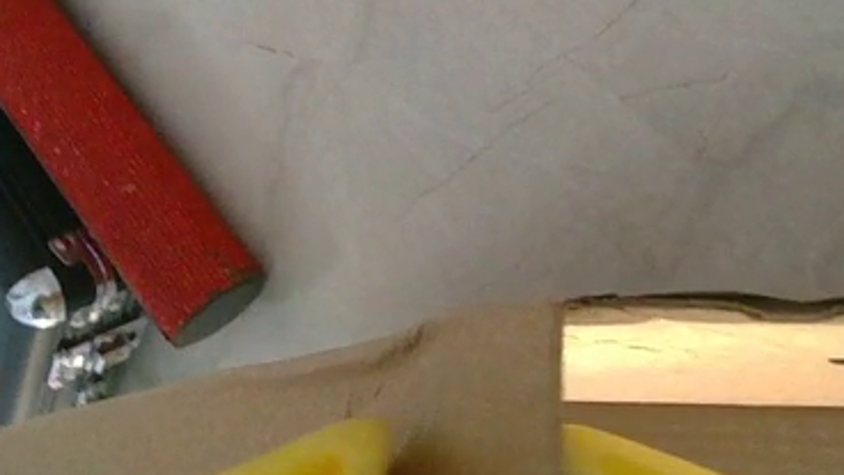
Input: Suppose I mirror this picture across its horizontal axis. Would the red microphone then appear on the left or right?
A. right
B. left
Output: B
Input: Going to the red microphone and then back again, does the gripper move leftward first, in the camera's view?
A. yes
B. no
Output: A
